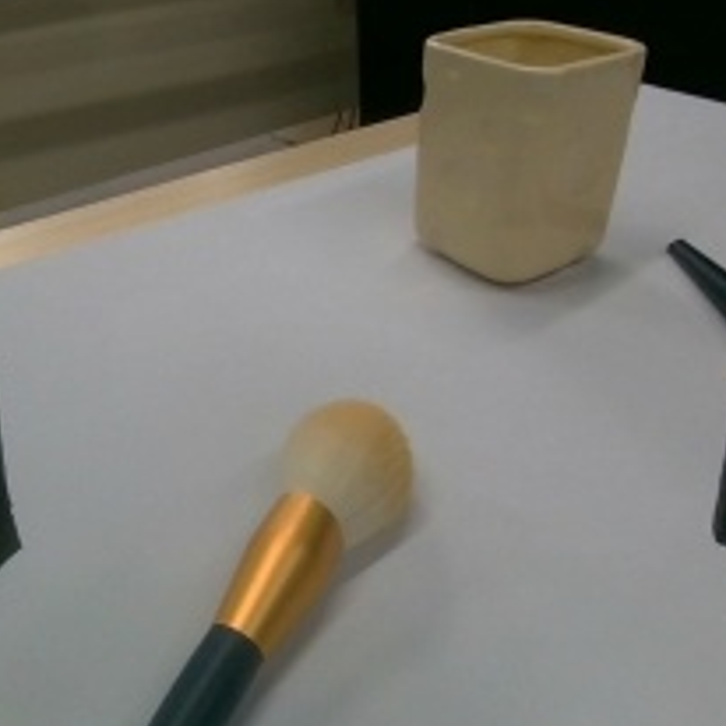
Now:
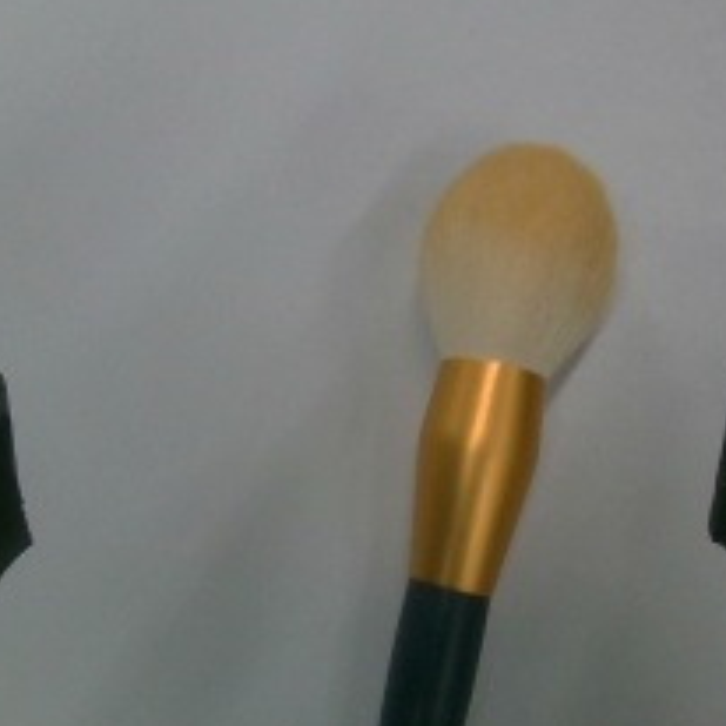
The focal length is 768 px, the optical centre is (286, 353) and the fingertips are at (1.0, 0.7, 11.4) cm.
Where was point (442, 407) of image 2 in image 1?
[272, 516]
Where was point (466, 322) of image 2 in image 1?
[298, 472]
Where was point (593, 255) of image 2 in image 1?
[387, 460]
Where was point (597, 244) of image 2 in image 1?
[391, 456]
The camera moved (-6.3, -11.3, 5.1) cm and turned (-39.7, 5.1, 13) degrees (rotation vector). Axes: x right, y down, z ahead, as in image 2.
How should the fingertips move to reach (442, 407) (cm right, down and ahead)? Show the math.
In image 1: (272, 516)
Lens distortion: small
With the camera's turn undone = (272, 516) rotated by (39.7, -5.1, -13) degrees = (170, -38)
Shift in y = -38 − 407 = -445 px
Pixels from centre = -38 − 353 = -391 px
Depth = (focal length × move down − pixels from centre × move ahead) ÷ shift = (768 × (-11.3) − (-391) × 5.1) ÷ (-445) = (-8678.4 − (-1994.1)) ÷ (-445) = -6684.3 ÷ (-445) = 15.0 cm
Right of the camera = (x − centre x) × depth ÷ focal length = (442 − 286) × 15.0 ÷ 768 = 3.0 cm
Down from the camera = (y − centre y) × depth ÷ focal length = (407 − 353) × 15.0 ÷ 768 = 1.1 cm
Offset = (right, down, depth) − fingertips = (3.0, 1.1, 15.0) − (1.0, 0.7, 11.4) = (2.0, 0.4, 3.6) cm
Would the fingertips close on that exact spot? no
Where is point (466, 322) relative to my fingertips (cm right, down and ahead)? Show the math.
In image 1: (298, 472)
Lens distortion: small
With the camera's turn undone = (298, 472) rotated by (39.7, -5.1, -13) degrees = (185, -100)
Shift in y = -100 − 322 = -422 px
Pixels from centre = -100 − 353 = -453 px
Depth = (focal length × move down − pixels from centre × move ahead) ÷ shift = (768 × (-11.3) − (-453) × 5.1) ÷ (-422) = (-8678.4 − (-2310.3)) ÷ (-422) = -6368.1 ÷ (-422) = 15.1 cm
Right of the camera = (x − centre x) × depth ÷ focal length = (466 − 286) × 15.1 ÷ 768 = 3.5 cm
Down from the camera = (y − centre y) × depth ÷ focal length = (322 − 353) × 15.1 ÷ 768 = -0.6 cm
Offset = (right, down, depth) − fingertips = (3.5, -0.6, 15.1) − (1.0, 0.7, 11.4) = (2.5, -1.3, 3.7) cm
Would the fingertips close on that exact spot? no
